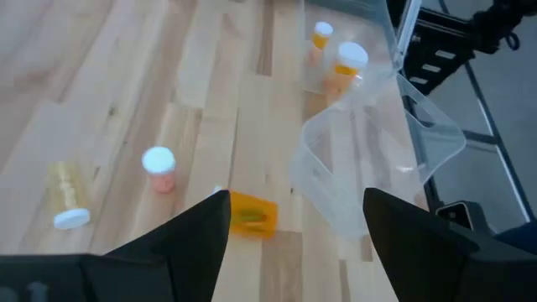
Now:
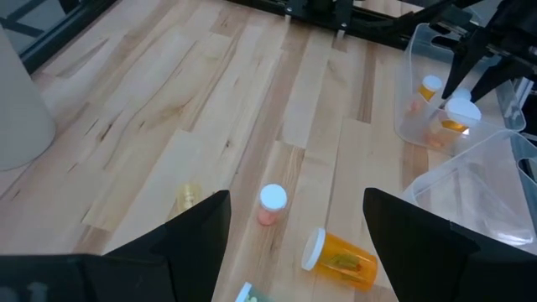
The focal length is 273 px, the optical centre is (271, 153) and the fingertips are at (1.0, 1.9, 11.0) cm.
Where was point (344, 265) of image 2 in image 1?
[249, 219]
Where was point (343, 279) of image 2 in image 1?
[250, 232]
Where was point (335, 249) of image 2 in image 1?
[240, 205]
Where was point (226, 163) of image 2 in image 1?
[110, 133]
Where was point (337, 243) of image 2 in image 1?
[242, 199]
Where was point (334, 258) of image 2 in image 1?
[240, 214]
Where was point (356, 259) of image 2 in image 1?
[260, 210]
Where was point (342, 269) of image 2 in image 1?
[248, 222]
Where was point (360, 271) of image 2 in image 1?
[265, 221]
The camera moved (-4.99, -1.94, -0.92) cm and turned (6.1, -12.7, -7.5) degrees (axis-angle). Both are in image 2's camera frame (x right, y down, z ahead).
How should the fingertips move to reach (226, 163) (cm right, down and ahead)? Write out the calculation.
Match in image 1: (110, 133)
Lens distortion: small
Corrected for the turn = (110, 133) rotated by (-6.1, 12.7, 7.5) degrees = (185, 148)
Shift in x = 185 - 226 = -41 px
Pixels from centre = 185 - 271 = -86 px
Depth = (focal length · move right - pixels from centre · move ahead) / shift = (273 · (-4.99) - (-86) · (-0.92)) / (-41) = (-1362.27 - 79.12) / (-41) = -1441.39 / (-41) = 35.2 cm
Right of the camera = (x - centre x) · depth / focal length = (226 - 271) · 35.2 / 273 = -5.8 cm
Down from the camera = (y - centre y) · depth / focal length = (163 - 153) · 35.2 / 273 = 1.3 cm
Offset = (right, down, depth) - fingertips = (-5.8, 1.3, 35.2) - (1.0, 1.9, 11.0) = (-6.8, -0.6, 24.2) cm
If I closed now, would that point be between the fingertips? no
